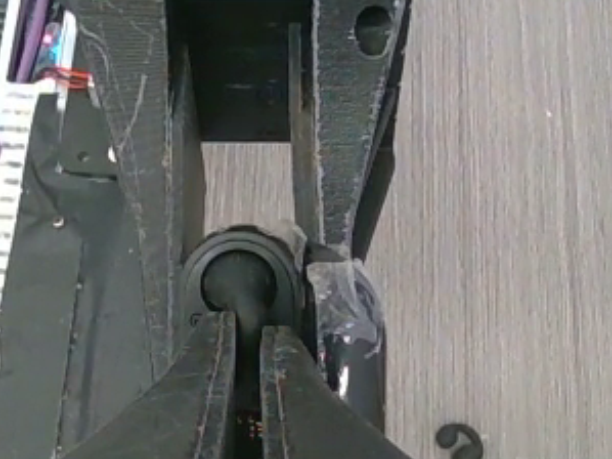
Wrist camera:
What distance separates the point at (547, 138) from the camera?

approximately 50.3 centimeters

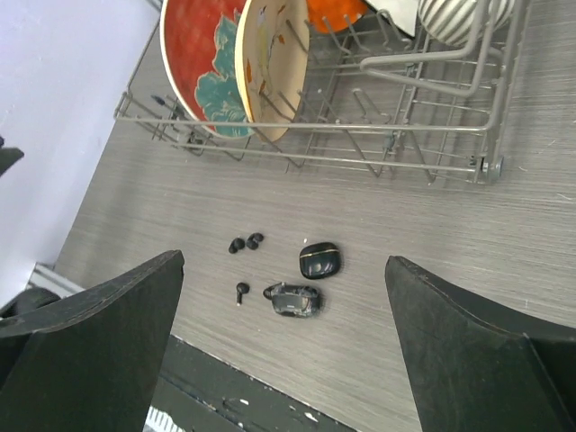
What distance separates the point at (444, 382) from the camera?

approximately 9.3 centimeters

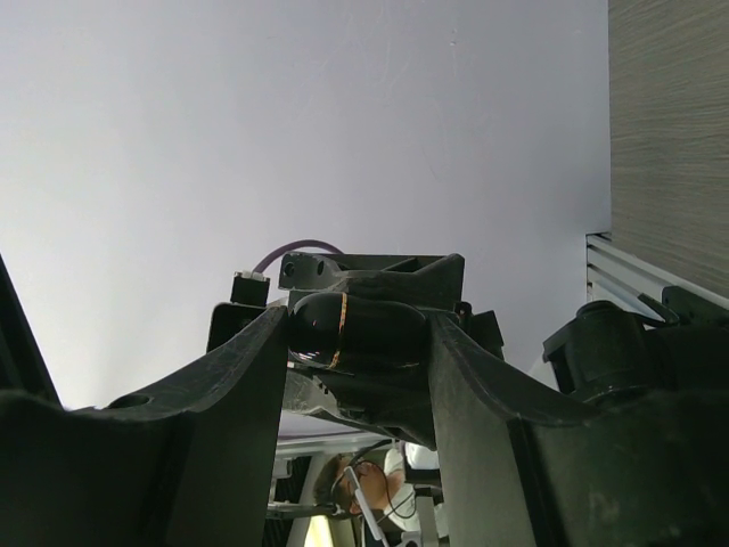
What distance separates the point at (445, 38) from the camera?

approximately 59.9 centimeters

